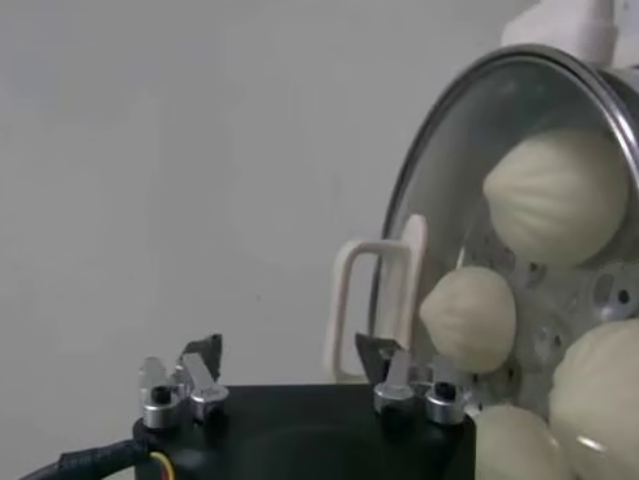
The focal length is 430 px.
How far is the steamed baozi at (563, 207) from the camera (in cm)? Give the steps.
Real size ≈ 7.8 cm
Endpoints: (540, 133), (581, 263)
Size in the image = sqrt((581 - 540)^2 + (263 - 133)^2) = 136 px
Depth = focal length * real size / size in the image = 430 * 7.8 / 136 = 24.7 cm
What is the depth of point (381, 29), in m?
0.572
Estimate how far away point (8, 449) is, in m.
0.611
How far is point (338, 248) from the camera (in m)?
0.589
